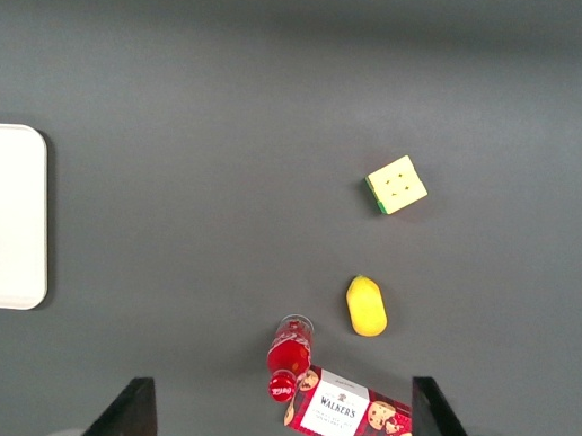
is the point at x=172, y=323 closer than 1 m to the camera
Return a boolean. true
What distance separates the point at x=420, y=327 from the camera? about 0.612 m
Is the point at x=446, y=278 nearer to the camera than the point at x=150, y=399, or the other way round? the point at x=150, y=399
What's the distance to the point at x=91, y=17 from the camera position? about 0.624 m
What's the distance to the point at x=553, y=194 from the camera position? about 0.590 m
How much distance separates the camera from the point at x=452, y=199? about 0.600 m
